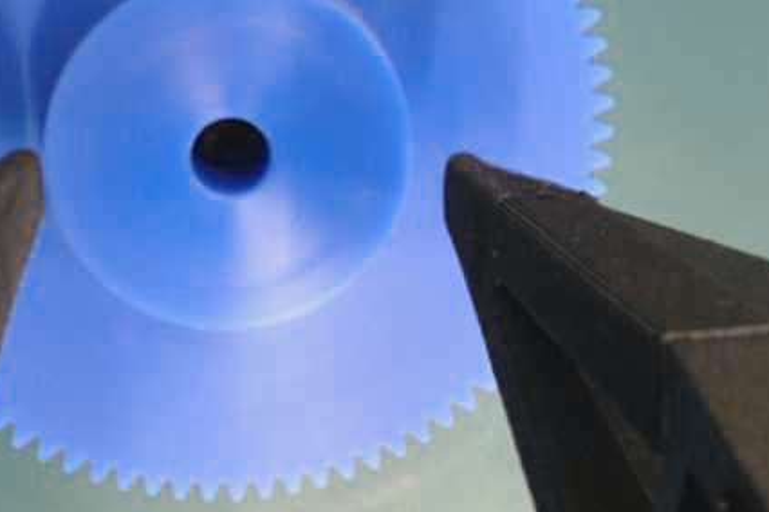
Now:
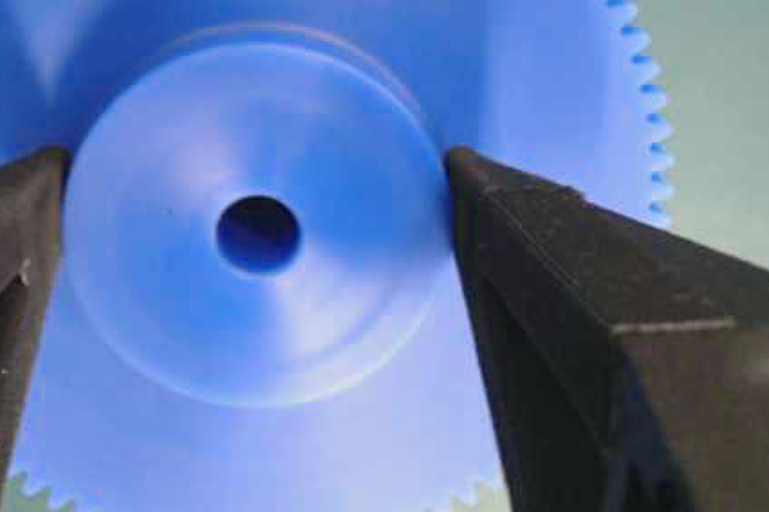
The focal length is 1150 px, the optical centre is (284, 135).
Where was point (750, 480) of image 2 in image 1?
on the gripper
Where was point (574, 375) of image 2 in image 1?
on the gripper
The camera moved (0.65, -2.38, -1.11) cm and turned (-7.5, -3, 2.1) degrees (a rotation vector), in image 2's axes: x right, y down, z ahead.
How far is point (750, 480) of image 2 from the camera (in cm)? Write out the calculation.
Match in image 1: it moves with the camera, so can't triangulate
Depth ≈ 8.3 cm
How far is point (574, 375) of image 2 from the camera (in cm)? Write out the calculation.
Match in image 1: it moves with the camera, so can't triangulate
Depth ≈ 11.0 cm
